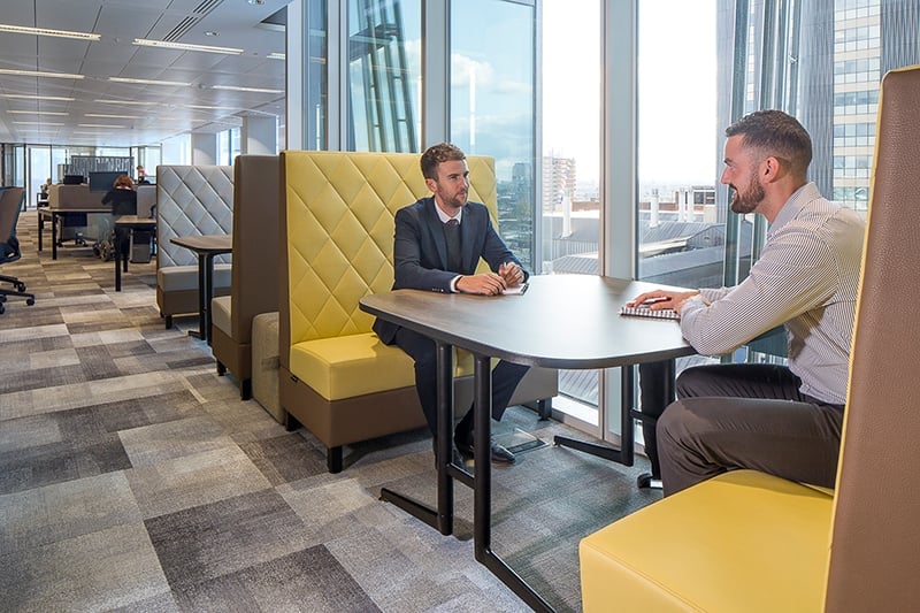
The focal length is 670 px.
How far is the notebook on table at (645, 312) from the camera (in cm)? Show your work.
Edge pixels: (620, 310), (679, 315)
True size ~ 16.0 cm
Size in the image = sqrt((679 - 620)**2 + (315 - 310)**2) = 59 px
Distance = focal length * true size / size in the image = 670 * 16.0 / 59 = 181.7 cm
